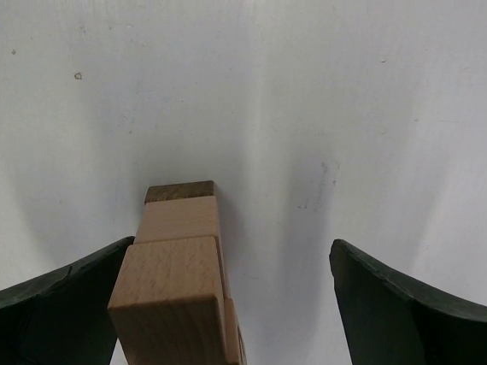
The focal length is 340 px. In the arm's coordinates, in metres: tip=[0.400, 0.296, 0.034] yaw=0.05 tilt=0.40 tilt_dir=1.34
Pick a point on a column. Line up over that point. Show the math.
Column: pixel (179, 291)
Where the gripper would land: (230, 222)
Gap right in the image ~ -0.018 m
Gap up in the image ~ 0.022 m (as if seen from straight overhead; perspective puts the point's pixel below the landing spot)
Image right, in the arm's axes = (cos(yaw), sin(yaw)) = (cos(0.05), sin(0.05)) = (0.999, 0.050)
Image up, in the arm's axes = (-sin(yaw), cos(yaw)) = (-0.050, 0.999)
Move = gap right * image right + gap up * image up = -0.018 * (0.999, 0.050) + 0.022 * (-0.050, 0.999) = (-0.019, 0.021) m
Goal = tip + move = (0.400, 0.296) + (-0.019, 0.021) = (0.381, 0.317) m
Length of the move = sqrt((-0.019)**2 + 0.021**2) = 0.028 m
Lined up before the move (within 0.02 m)? 0.028 >= 0.02, so no
